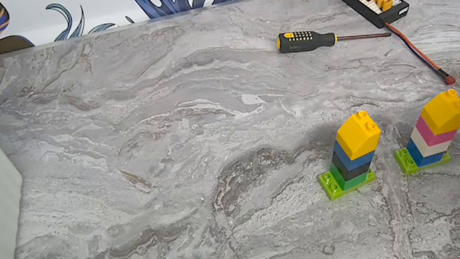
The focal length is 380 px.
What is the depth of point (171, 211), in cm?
44.1
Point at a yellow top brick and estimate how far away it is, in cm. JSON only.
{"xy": [358, 134], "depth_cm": 39.4}
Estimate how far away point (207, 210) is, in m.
0.443
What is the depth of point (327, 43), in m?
0.602
